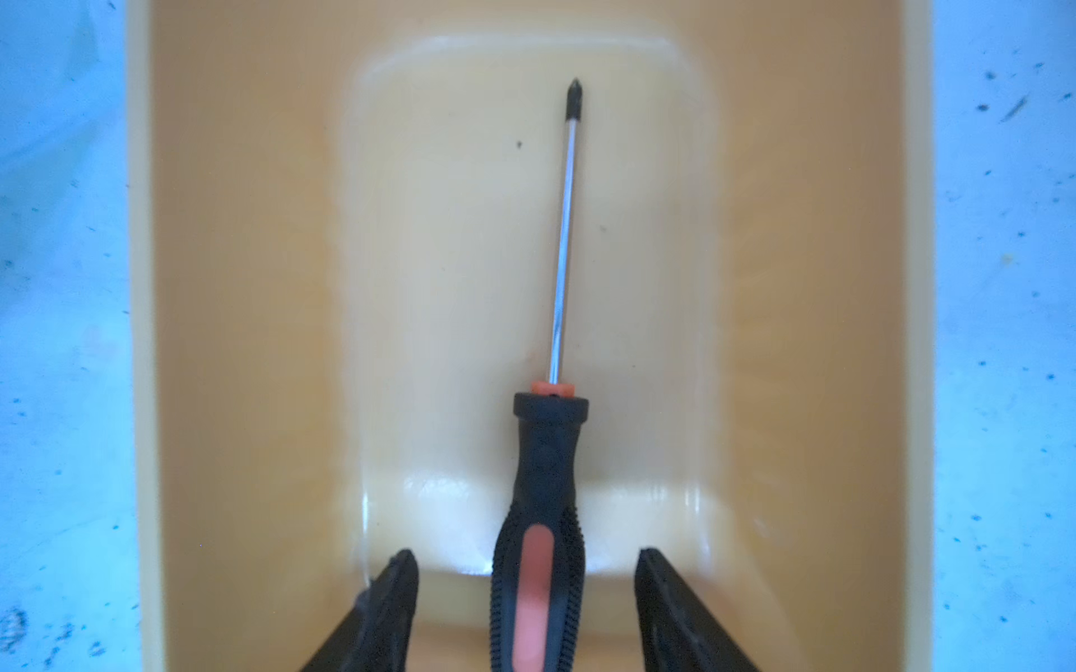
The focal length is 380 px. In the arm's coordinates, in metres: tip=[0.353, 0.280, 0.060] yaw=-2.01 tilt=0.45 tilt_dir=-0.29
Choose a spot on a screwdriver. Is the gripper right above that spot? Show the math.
Screwdriver: at (539, 558)
Going straight down, the gripper lands at: (529, 527)
Error right in the image ≈ 0.002 m
Error up in the image ≈ -0.008 m
Image right, in the arm's axes = (cos(yaw), sin(yaw)) = (cos(-2.01), sin(-2.01)) = (-0.425, -0.905)
Image up, in the arm's axes = (-sin(yaw), cos(yaw)) = (0.905, -0.425)
Move = error right × image right + error up × image up = 0.002 × (-0.425, -0.905) + (-0.008) × (0.905, -0.425) = (-0.008, 0.002) m
New position = tip + move = (0.353, 0.280) + (-0.008, 0.002) = (0.345, 0.282) m
Length of the move = √((-0.008)² + 0.002²) = 0.008 m
Lined up (within 0.02 m)? 0.008 < 0.02, so yes
